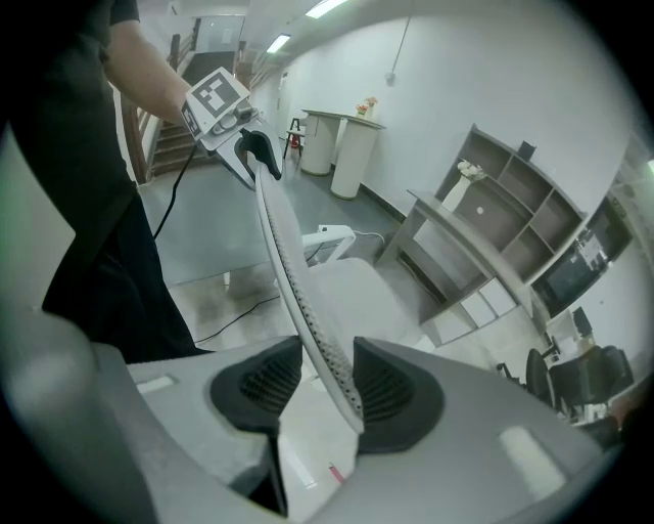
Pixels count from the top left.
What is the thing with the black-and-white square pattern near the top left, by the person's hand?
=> It is a white handheld device with a black-and-white marker on it.
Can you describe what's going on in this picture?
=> A fisheye view shows gripper jaws around the edge of a white chair's back while a person in dark clothes holds a device with a marker at the chair's other end, in a room with shelves, a desk and stairs.
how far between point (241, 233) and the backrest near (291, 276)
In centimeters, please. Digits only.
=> 101
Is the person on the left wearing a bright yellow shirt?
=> No, the person is wearing dark clothing.
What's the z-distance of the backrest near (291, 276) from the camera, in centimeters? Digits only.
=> 12
